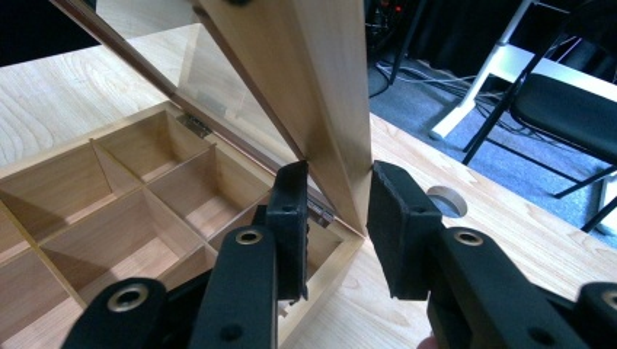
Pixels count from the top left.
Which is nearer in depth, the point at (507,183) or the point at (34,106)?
the point at (34,106)
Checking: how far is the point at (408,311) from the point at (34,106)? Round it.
19 in
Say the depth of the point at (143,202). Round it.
9 in
